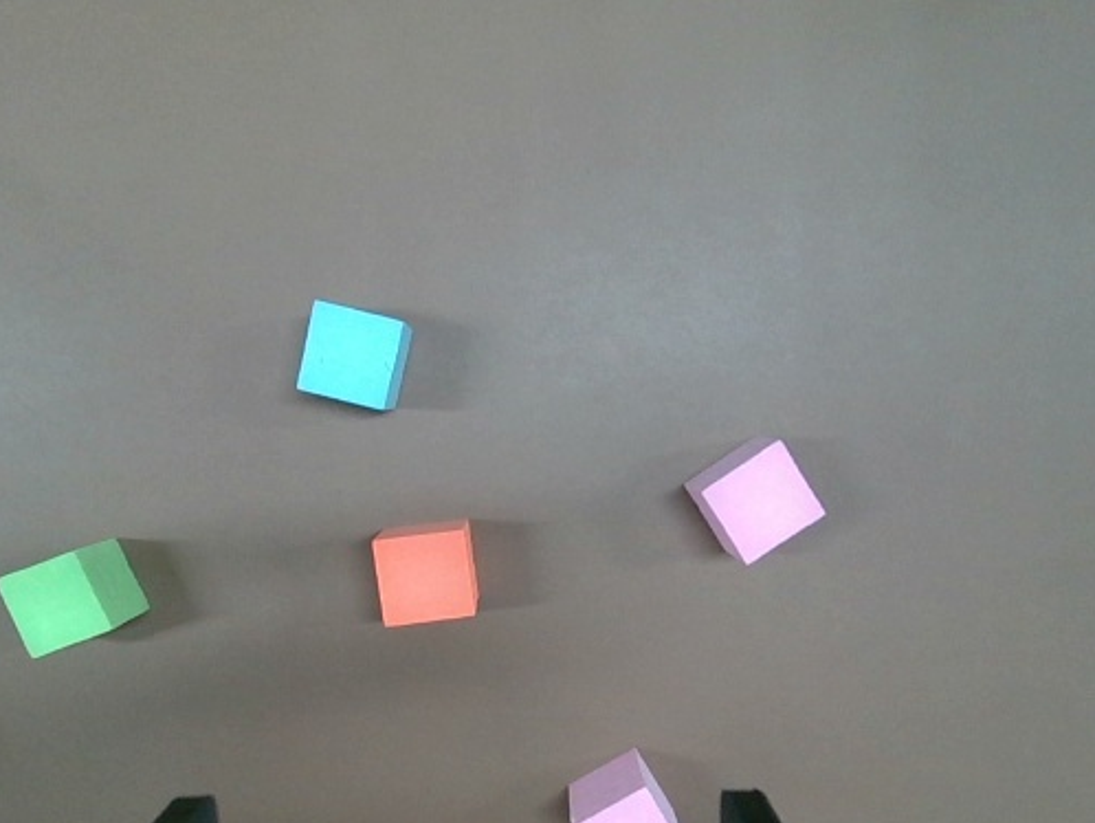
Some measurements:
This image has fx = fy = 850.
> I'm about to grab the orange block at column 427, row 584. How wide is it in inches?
2.5 inches
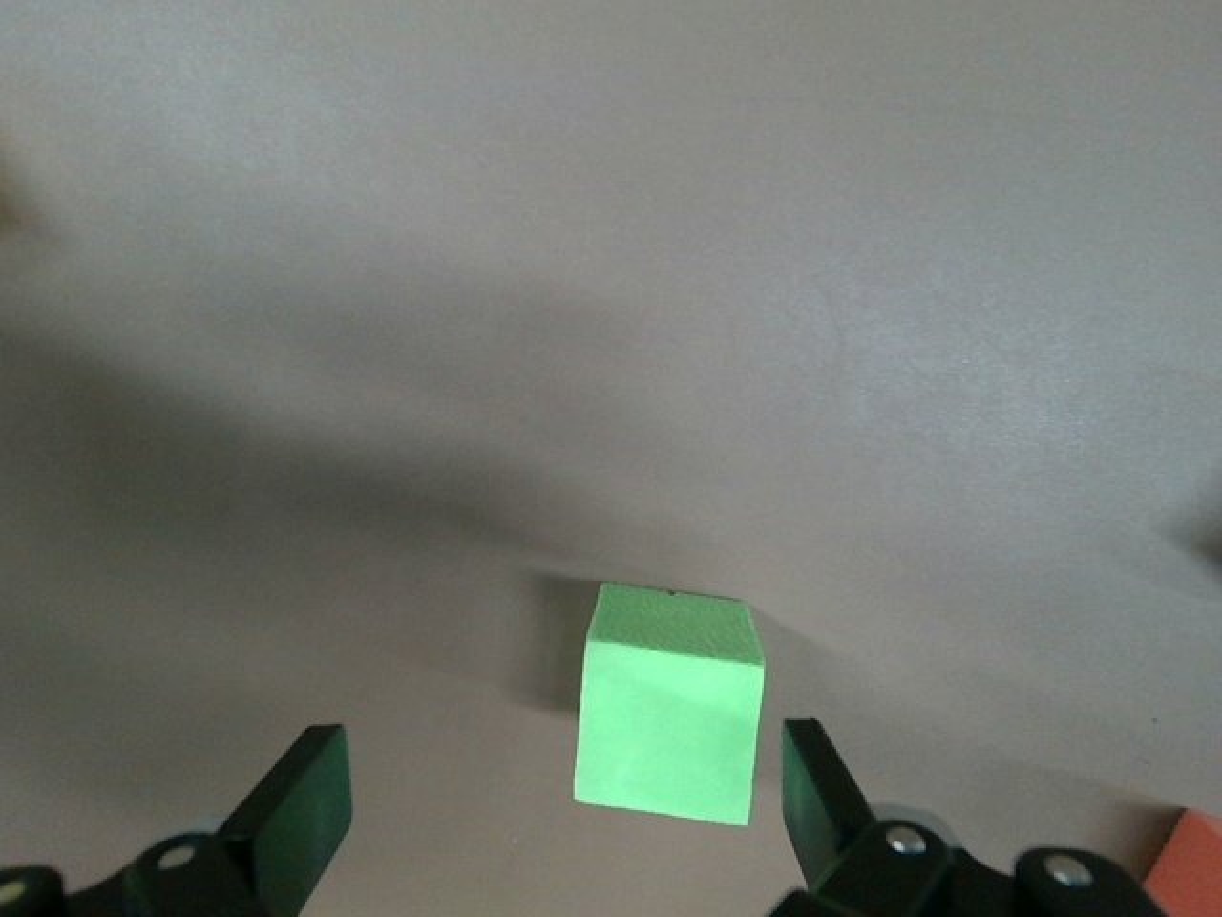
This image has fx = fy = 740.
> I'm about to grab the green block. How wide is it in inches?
2.3 inches
